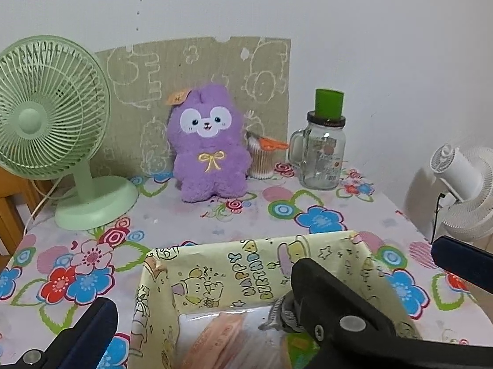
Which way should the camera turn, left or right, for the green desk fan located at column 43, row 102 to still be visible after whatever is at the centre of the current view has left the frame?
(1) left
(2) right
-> 1
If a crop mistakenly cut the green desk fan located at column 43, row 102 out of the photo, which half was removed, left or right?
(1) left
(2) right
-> 1
